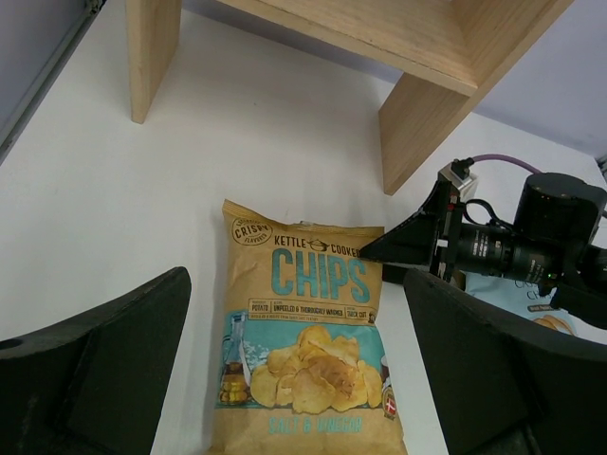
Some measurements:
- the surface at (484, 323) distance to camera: 90 mm
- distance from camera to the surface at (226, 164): 514 mm
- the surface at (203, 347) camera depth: 387 mm
